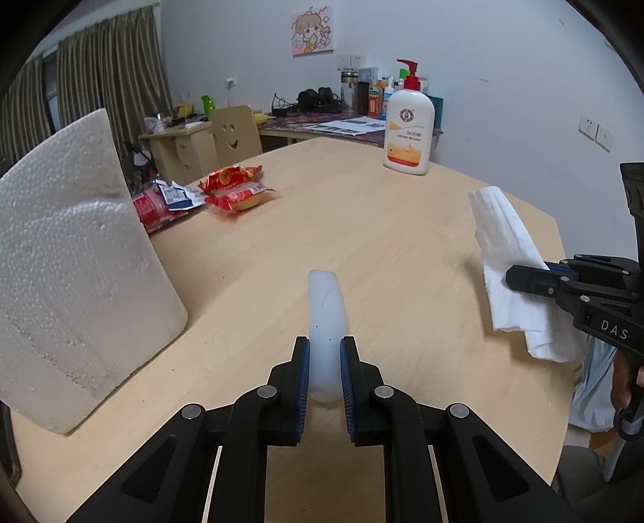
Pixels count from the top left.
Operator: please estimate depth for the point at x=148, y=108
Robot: 1.963 meters
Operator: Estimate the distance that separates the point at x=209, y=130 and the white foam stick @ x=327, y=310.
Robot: 1.573 meters
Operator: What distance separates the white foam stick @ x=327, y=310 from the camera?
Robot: 0.147 meters
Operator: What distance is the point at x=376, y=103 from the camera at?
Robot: 0.866 meters
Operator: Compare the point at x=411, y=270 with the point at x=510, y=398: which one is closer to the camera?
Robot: the point at x=510, y=398
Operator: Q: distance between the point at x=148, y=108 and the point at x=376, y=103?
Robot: 3.036 meters
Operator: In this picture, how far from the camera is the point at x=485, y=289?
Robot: 0.186 meters
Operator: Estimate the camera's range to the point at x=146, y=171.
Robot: 1.987 meters
